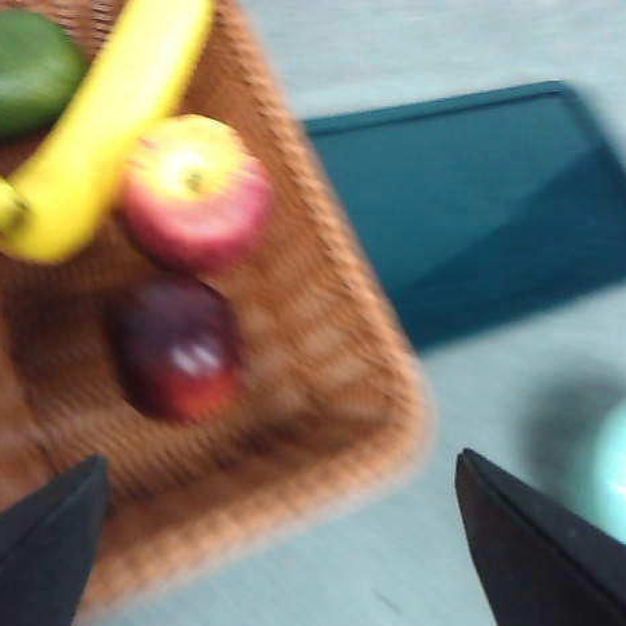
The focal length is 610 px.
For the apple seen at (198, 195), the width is 3 inches.
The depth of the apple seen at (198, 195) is 11 inches.
